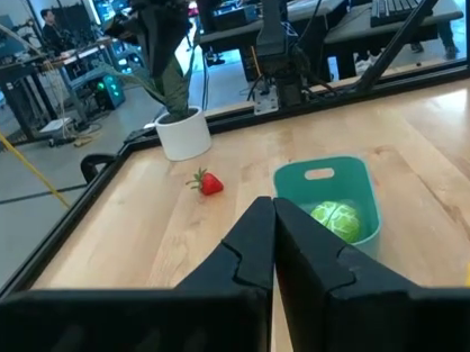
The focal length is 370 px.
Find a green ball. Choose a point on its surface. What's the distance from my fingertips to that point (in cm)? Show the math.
Where the fingertips would meet: pixel (276, 216), depth ≈ 11.0 cm
Green ball: pixel (335, 215), depth ≈ 35.2 cm
Ahead = object depth - fingertip depth = 35.2 - 11.0 = 24.2 cm
Right of the fingertips ≈ 8.0 cm
Down from the fingertips ≈ 4.1 cm
Distance = √(ahead² + right² + down²) = √(24.2² + 8.0² + 4.1²) = 25.8 cm
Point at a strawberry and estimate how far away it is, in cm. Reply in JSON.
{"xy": [208, 183], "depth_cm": 53.2}
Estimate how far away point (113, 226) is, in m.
0.527
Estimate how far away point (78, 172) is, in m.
3.297
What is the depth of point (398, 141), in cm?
54.3
